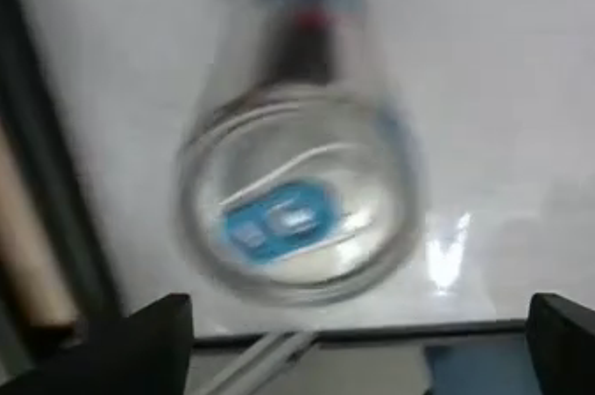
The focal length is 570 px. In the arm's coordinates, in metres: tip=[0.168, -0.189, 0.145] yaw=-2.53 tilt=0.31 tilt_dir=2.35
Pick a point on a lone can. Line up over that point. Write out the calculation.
Lone can: pixel (297, 210)
Going straight down, the gripper lands at: (348, 267)
Offset right in the image: about -0.010 m
Offset up in the image: about 0.015 m
Image right, in the arm's axes = (cos(yaw), sin(yaw)) = (cos(-2.53), sin(-2.53)) = (-0.819, -0.574)
Image up, in the arm's axes = (-sin(yaw), cos(yaw)) = (0.574, -0.819)
Move = offset right * image right + offset up * image up = -0.010 * (-0.819, -0.574) + 0.015 * (0.574, -0.819) = (0.017, -0.007) m
New position = tip + move = (0.168, -0.189) + (0.017, -0.007) = (0.185, -0.196) m
Distance to move = sqrt(0.017^2 + (-0.007)^2) = 0.018 m
Lined up before moving (within 0.02 m)? 0.018 < 0.02, so yes
